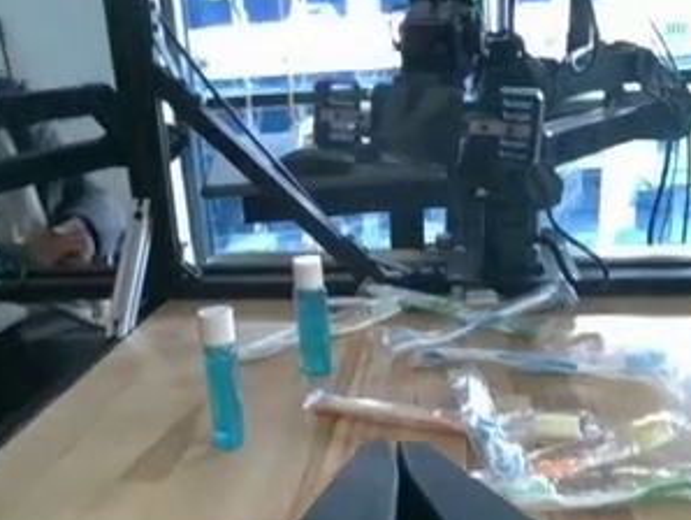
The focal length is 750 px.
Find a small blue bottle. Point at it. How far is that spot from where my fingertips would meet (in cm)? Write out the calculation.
Where the fingertips would meet: at (405, 465), depth ≈ 10.9 cm
Small blue bottle: at (216, 316), depth ≈ 47.2 cm
Forward = object depth - fingertip depth = 47.2 - 10.9 = 36.3 cm
Right of the fingertips ≈ -8.3 cm
Down from the fingertips ≈ -3.2 cm
Straight-line distance = sqrt(forward^2 + right^2 + down^2) = sqrt(36.3^2 + (-8.3)^2 + (-3.2)^2) = 37.4 cm
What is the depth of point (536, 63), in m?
0.592
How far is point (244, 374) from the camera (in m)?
0.585
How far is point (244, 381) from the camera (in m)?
0.572
